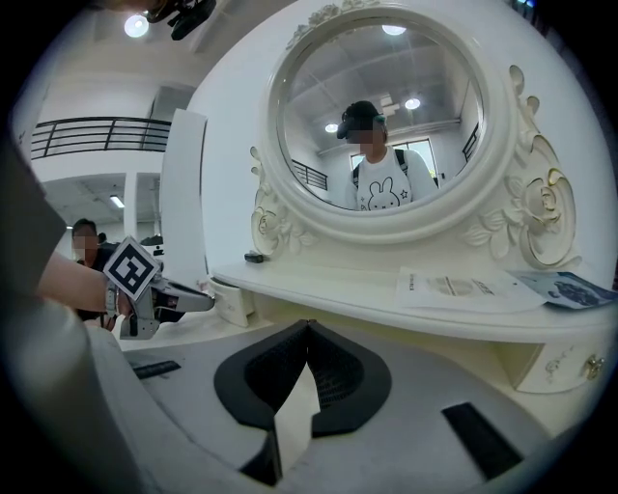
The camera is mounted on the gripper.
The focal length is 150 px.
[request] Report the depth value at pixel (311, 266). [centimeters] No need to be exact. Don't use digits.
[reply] twenty-nine centimetres
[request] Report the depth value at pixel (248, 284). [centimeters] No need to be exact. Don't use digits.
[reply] twenty-one centimetres
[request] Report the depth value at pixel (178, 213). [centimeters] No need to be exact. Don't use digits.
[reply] seventy-one centimetres
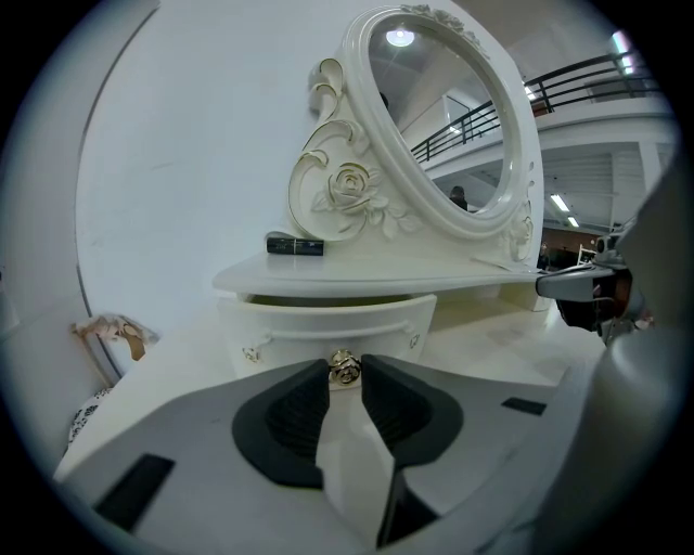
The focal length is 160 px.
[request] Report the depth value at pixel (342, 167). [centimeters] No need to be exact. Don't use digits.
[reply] twenty centimetres
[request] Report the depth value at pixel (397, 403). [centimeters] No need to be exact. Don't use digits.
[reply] seven centimetres
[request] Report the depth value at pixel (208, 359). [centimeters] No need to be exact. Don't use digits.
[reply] thirteen centimetres
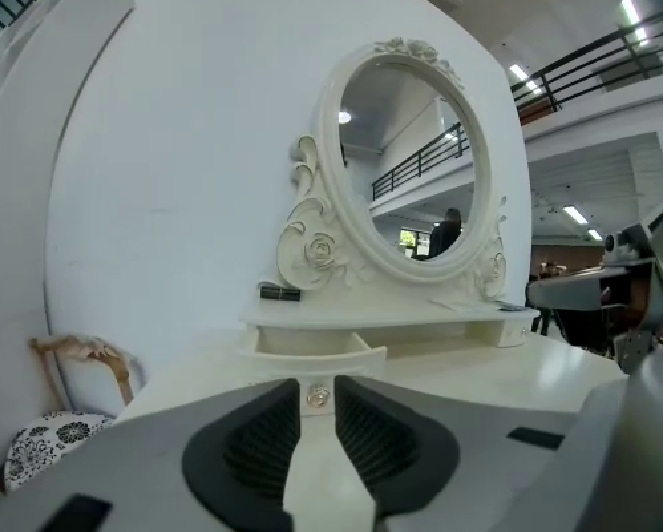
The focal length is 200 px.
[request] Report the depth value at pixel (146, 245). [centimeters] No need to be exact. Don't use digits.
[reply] thirty-two centimetres
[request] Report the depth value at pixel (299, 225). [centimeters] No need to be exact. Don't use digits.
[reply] thirty-seven centimetres
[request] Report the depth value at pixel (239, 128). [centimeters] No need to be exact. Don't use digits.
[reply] thirty-four centimetres
